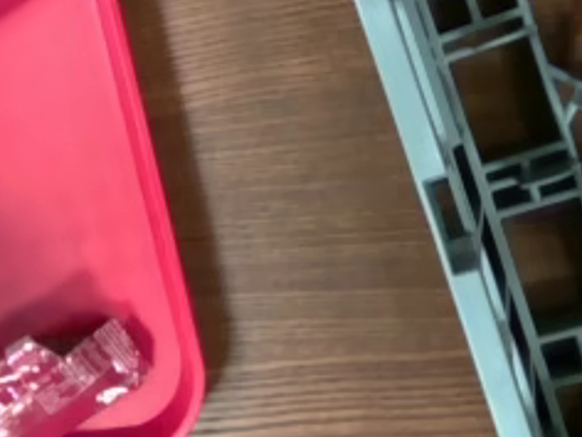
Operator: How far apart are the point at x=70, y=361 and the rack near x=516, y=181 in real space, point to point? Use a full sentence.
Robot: The estimated distance from the rack near x=516, y=181 to the point at x=70, y=361 is 20.8 centimeters.
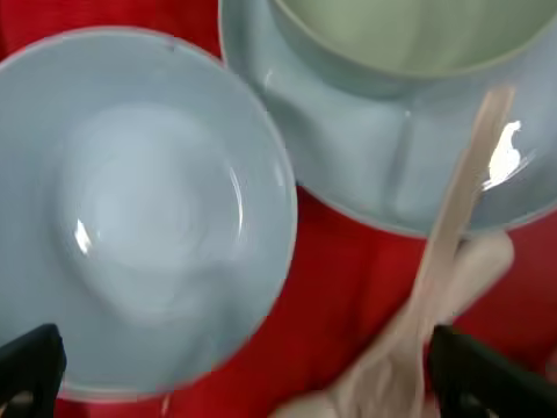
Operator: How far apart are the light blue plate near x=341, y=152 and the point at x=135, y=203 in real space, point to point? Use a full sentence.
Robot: The estimated distance from the point at x=135, y=203 to the light blue plate near x=341, y=152 is 9.4 centimeters.
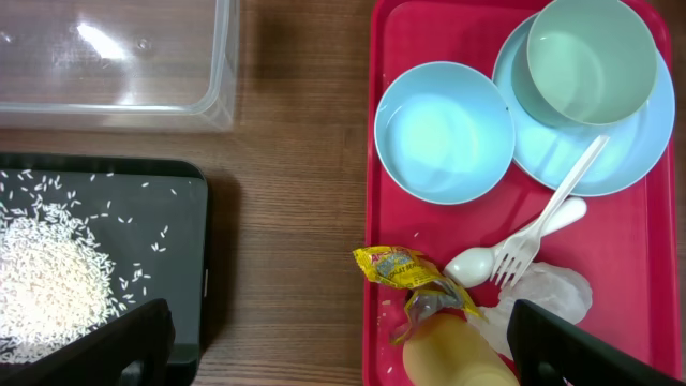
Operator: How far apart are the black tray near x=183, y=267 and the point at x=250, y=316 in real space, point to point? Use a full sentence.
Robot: The estimated distance from the point at x=250, y=316 to the black tray near x=183, y=267 is 7.3 centimeters.
